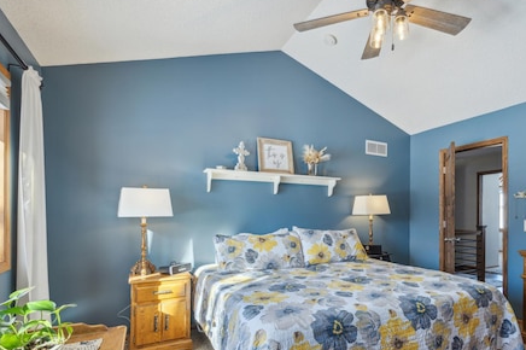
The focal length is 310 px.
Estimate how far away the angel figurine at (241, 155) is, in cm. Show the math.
Endpoints: (241, 140), (241, 171)
Real size ≈ 32.0 cm
Apparent size = 171 - 140 = 31 px
Distance = focal length · real size / apparent size = 310 · 32.0 / 31 = 320.0 cm
